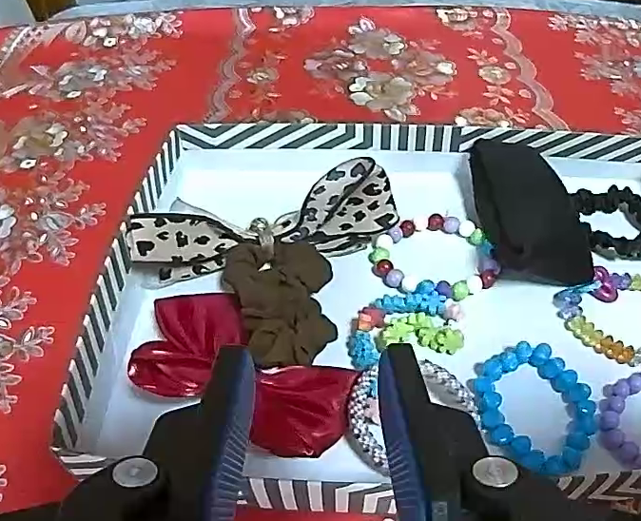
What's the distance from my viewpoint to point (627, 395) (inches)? 9.8 inches
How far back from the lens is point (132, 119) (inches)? 17.4 inches
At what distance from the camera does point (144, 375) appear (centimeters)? 23.2 centimeters
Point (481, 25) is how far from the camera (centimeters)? 54.5 centimeters
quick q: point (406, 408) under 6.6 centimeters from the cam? nope
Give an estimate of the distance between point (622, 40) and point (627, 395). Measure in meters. 0.442 meters
